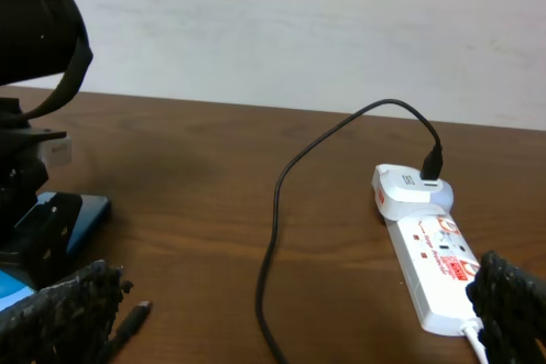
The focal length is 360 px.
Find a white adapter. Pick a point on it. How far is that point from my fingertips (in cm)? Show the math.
Where the fingertips would meet: pixel (287, 295), depth ≈ 9.5 cm
White adapter: pixel (413, 199), depth ≈ 34.3 cm
Ahead = object depth − fingertip depth = 34.3 − 9.5 = 24.8 cm
Right of the fingertips ≈ 12.0 cm
Down from the fingertips ≈ -0.1 cm
Distance = √(ahead² + right² + down²) = √(24.8² + 12.0² + (-0.1)²) = 27.6 cm
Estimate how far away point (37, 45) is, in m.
0.204
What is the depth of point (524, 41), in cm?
53.9
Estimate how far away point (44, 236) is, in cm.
22.3
